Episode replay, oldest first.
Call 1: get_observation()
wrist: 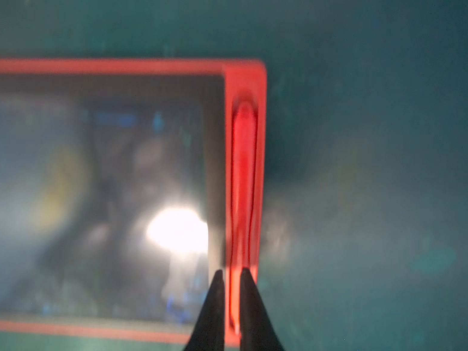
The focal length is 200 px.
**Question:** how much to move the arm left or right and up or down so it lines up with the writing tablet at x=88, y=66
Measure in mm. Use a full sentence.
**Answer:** You point straight at the writing tablet at x=88, y=66 after moving 58 mm to the left and 87 mm up.

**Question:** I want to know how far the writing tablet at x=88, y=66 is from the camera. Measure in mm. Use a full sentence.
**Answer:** From where the picture was taken, the writing tablet at x=88, y=66 is about 77 mm away.

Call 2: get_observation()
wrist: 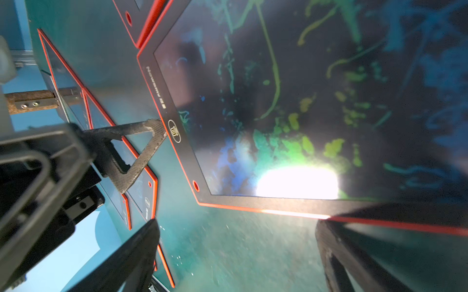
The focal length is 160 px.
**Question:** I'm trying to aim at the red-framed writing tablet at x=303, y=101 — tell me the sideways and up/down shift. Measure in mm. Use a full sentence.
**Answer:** Aiming the tool tip at the red-framed writing tablet at x=303, y=101 without moving forward requires 27 mm to the right and 68 mm up.

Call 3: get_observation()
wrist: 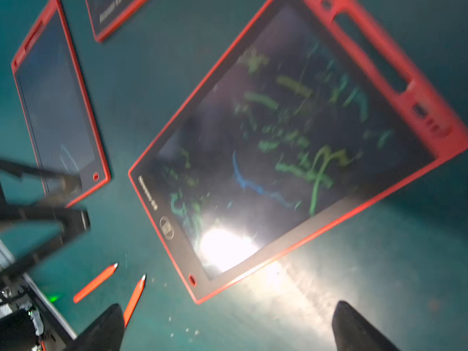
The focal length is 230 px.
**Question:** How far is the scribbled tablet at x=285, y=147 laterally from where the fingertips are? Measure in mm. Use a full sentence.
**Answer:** The TCP must translate sideways to align with the scribbled tablet at x=285, y=147, by 39 mm to the right.

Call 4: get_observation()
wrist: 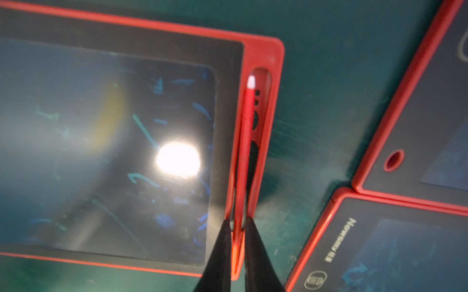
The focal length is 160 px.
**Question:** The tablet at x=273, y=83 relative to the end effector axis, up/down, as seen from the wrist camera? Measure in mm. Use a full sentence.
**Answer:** The up/down offset of the tablet at x=273, y=83 from the tool axis, in the gripper's frame, is 77 mm up.

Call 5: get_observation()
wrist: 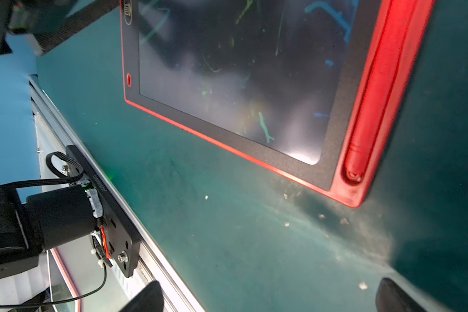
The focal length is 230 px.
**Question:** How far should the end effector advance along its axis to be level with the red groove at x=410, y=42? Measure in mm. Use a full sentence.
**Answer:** Along the gripper's pointing direction, the red groove at x=410, y=42 lies ahead of the fingertips by 36 mm.

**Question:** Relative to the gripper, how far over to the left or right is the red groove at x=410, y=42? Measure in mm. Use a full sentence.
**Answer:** Taken left-right from the claw, the red groove at x=410, y=42 is located 49 mm to the right.

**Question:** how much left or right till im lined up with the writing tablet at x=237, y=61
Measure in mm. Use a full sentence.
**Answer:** Measured left/right from the fingertips, the writing tablet at x=237, y=61 sits 21 mm to the left.

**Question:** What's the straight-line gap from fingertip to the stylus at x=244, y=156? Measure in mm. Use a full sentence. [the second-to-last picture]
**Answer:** The stylus at x=244, y=156 is located 46 mm from the end effector's fingertips.

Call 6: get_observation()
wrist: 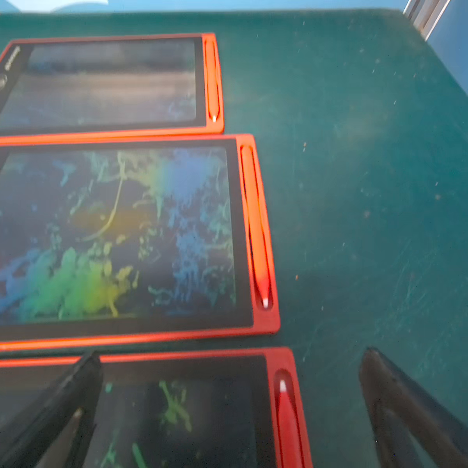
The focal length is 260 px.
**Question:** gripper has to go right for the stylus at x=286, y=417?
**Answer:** Yes.

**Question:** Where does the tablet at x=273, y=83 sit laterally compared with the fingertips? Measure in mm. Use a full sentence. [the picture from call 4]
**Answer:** Laterally, the tablet at x=273, y=83 lies away from the gripper tips by 11 mm to the right.

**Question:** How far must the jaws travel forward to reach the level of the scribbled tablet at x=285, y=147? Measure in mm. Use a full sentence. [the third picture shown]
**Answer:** The gripper's remaining advance to be level with the scribbled tablet at x=285, y=147 is 100 mm.

